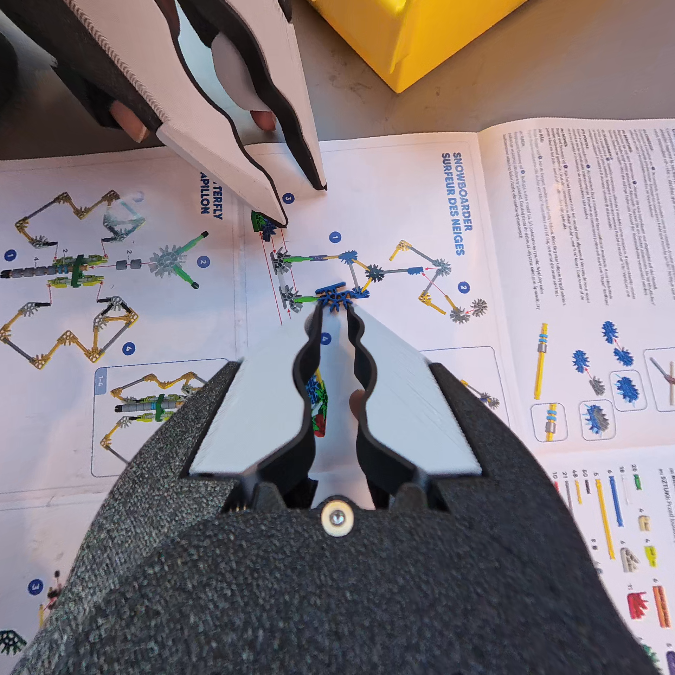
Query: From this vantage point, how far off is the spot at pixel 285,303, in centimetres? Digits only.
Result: 16
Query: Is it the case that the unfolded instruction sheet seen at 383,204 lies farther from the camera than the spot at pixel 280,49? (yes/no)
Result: Yes.
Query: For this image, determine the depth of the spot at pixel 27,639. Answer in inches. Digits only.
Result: 5
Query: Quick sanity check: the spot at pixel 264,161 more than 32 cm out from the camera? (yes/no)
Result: No.
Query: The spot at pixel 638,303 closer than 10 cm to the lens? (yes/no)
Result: No.
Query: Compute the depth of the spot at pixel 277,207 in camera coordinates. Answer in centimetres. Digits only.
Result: 15
